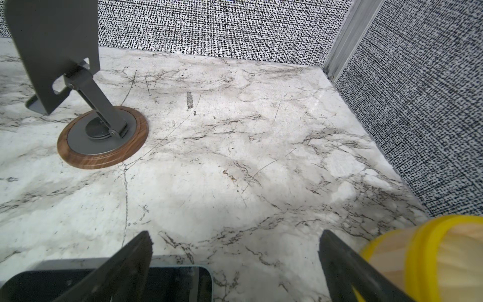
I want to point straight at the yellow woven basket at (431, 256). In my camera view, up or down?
In the gripper's camera frame, the direction toward the yellow woven basket at (431, 256) is down.
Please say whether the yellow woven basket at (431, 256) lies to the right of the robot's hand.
Yes.
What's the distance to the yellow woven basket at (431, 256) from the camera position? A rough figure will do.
The yellow woven basket at (431, 256) has a depth from the camera of 11 centimeters.
